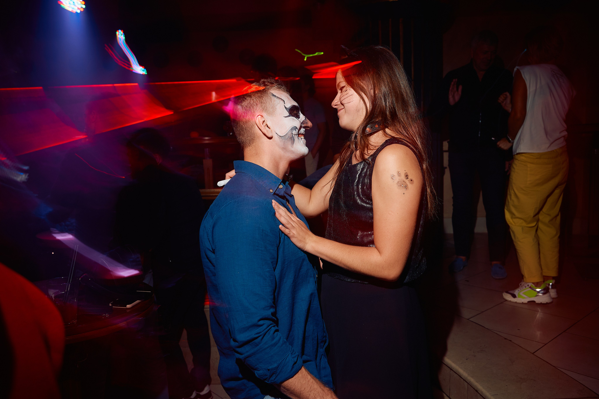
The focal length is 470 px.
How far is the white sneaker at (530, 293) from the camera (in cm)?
289.6
